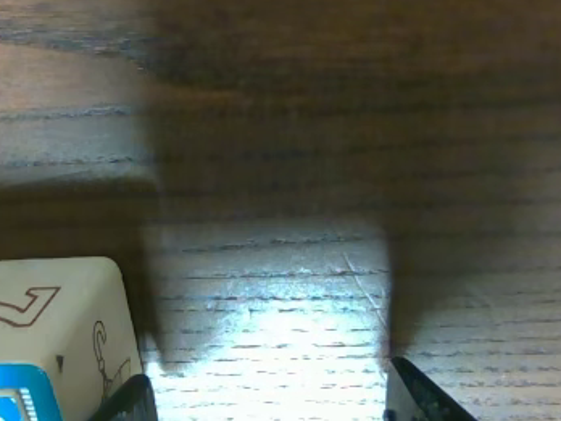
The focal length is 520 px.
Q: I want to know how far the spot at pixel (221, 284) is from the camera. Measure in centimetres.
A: ~9.5 centimetres
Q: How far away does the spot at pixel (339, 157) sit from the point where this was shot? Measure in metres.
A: ~0.086 metres
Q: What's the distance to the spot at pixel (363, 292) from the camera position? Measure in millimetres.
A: ~95 millimetres
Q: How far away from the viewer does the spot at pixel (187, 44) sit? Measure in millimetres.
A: ~80 millimetres
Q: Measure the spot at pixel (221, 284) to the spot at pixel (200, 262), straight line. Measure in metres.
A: ~0.006 metres
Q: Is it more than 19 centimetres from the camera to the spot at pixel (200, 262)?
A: no
